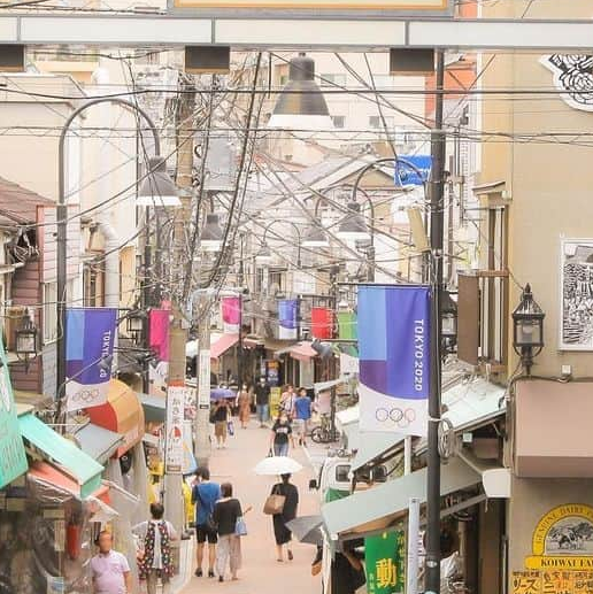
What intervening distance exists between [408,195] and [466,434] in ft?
43.6

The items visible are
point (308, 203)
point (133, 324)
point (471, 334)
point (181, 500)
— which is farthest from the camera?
point (308, 203)

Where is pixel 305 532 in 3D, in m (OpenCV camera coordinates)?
(0.12, 3.30, 26.14)

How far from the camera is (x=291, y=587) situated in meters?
34.5

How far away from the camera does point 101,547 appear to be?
26.1 meters

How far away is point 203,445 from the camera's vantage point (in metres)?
48.6

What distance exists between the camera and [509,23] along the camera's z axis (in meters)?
12.9

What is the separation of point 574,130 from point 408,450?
4.73m

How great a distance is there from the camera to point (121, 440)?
116ft

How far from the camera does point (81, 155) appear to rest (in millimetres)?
43853

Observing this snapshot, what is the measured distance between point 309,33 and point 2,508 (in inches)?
575

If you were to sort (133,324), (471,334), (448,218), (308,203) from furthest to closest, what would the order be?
(308,203) > (133,324) > (448,218) > (471,334)

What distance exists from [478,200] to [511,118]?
25.6 feet

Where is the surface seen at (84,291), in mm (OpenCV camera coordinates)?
(-4836, -130, 42726)

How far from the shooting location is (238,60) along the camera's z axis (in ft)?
145

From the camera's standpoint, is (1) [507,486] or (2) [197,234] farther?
(2) [197,234]

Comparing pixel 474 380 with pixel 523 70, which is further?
pixel 474 380

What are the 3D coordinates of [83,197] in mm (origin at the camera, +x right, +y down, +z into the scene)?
(-5086, -2384, 44742)

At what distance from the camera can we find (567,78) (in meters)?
20.1

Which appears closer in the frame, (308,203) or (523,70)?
(523,70)

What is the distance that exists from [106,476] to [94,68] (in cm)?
2649

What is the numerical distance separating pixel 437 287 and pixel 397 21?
6546 millimetres

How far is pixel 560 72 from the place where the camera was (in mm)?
20162
